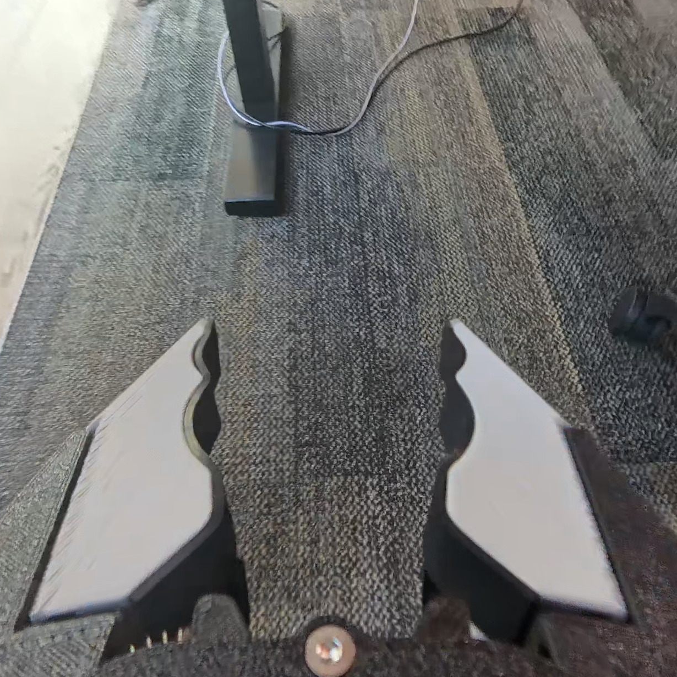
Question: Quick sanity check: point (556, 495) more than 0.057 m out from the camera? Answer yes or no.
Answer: Yes

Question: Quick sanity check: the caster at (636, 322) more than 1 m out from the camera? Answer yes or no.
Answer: No

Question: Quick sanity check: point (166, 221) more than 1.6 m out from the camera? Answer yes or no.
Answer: No

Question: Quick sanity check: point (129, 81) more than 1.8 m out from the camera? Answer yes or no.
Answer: No

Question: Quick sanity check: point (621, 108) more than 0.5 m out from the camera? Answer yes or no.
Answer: Yes

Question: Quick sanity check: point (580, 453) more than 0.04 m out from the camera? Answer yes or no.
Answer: Yes

